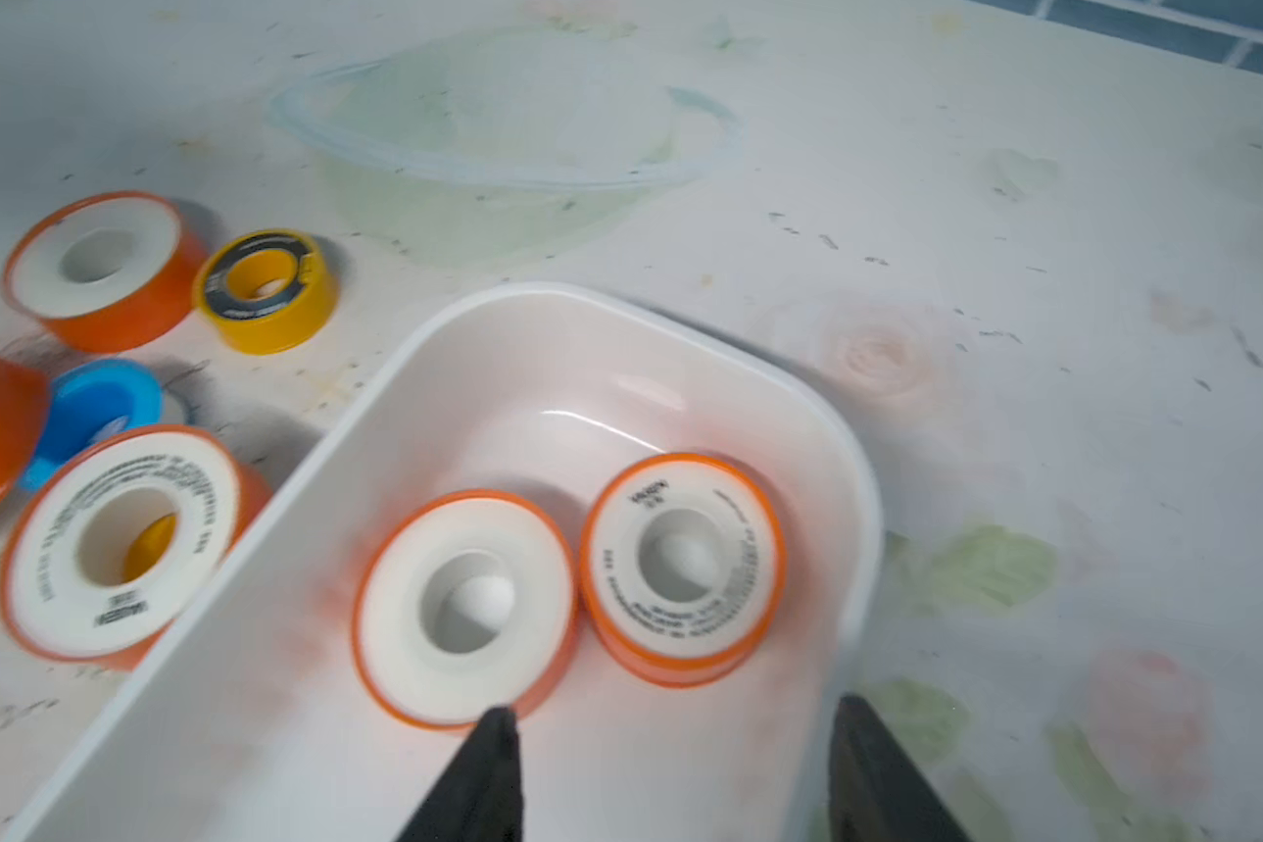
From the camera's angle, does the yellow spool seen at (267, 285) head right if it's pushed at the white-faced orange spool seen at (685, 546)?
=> yes
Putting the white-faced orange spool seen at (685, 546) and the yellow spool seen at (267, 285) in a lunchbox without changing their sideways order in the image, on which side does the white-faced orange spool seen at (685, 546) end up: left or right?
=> right
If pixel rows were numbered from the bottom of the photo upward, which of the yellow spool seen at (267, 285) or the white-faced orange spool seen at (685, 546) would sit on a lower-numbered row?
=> the white-faced orange spool
